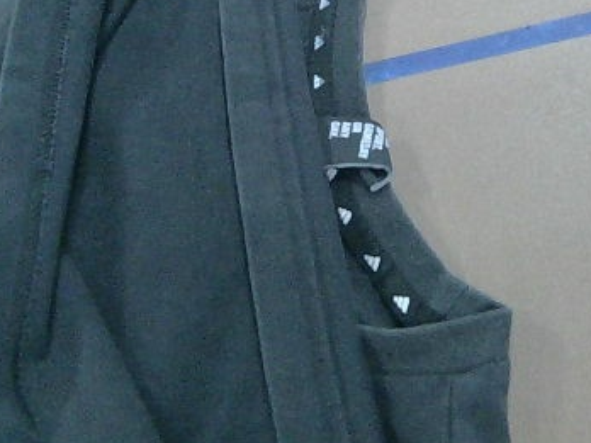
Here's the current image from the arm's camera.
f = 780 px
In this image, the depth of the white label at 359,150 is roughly 0.276 m.
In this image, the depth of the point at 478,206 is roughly 0.269 m.
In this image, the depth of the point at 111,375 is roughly 0.269 m.
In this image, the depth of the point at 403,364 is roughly 0.242 m.
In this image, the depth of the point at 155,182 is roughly 0.295 m.
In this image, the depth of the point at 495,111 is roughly 0.282 m.
